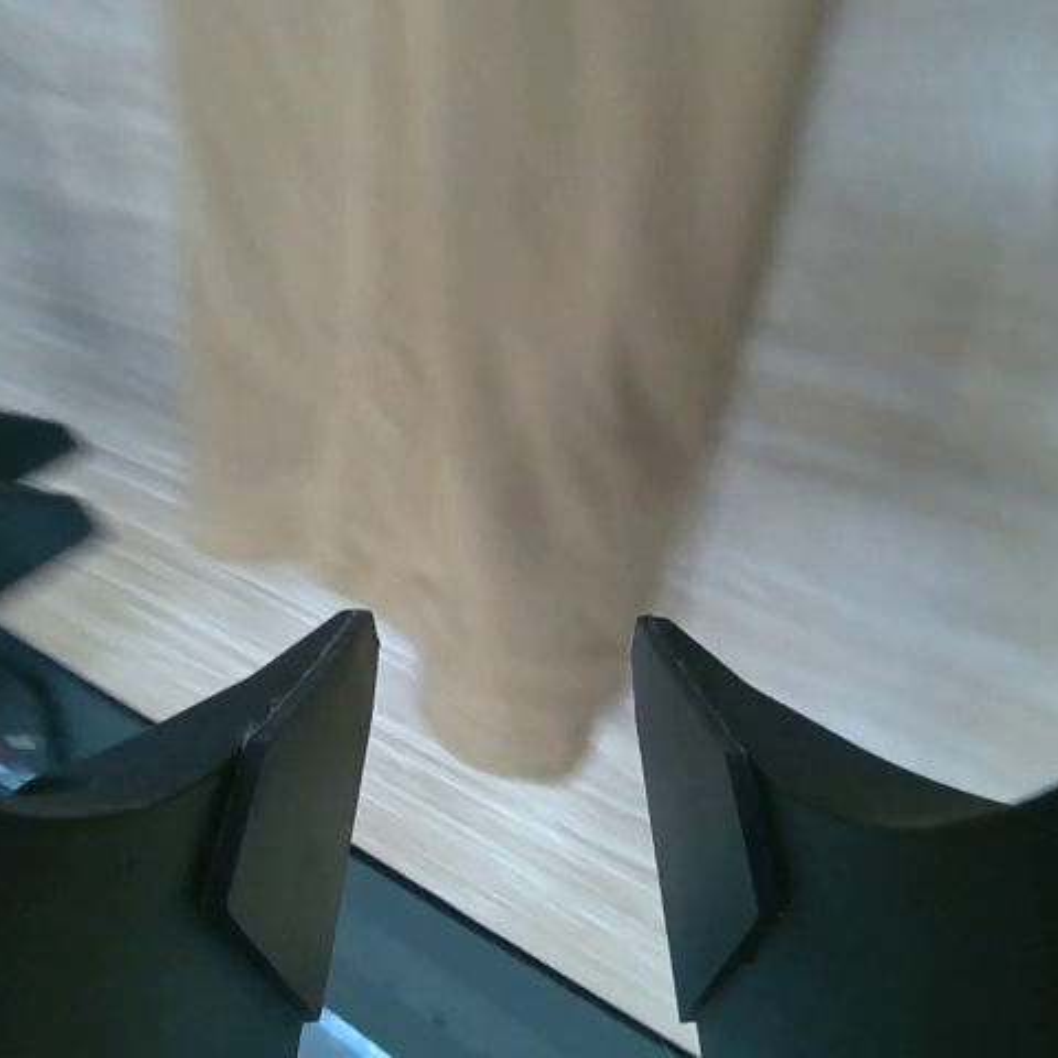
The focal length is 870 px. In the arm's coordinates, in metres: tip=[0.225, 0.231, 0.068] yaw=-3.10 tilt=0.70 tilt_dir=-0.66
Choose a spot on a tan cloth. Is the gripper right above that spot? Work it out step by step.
Tan cloth: at (483, 219)
Spot straight below the gripper: (643, 514)
Error right in the image ≈ -0.042 m
Error up in the image ≈ 0.061 m
Image right, in the arm's axes = (cos(yaw), sin(yaw)) = (cos(-3.10), sin(-3.10)) = (-0.999, -0.042)
Image up, in the arm's axes = (-sin(yaw), cos(yaw)) = (0.042, -0.999)
Move = error right × image right + error up × image up = -0.042 × (-0.999, -0.042) + 0.061 × (0.042, -0.999) = (0.045, -0.059) m
Goal = tip + move = (0.225, 0.231) + (0.045, -0.059) = (0.270, 0.172) m
Length of the move = √(0.045² + (-0.059)²) = 0.074 m
Lined up (within 0.02 m)? 0.074 ≥ 0.02, so no
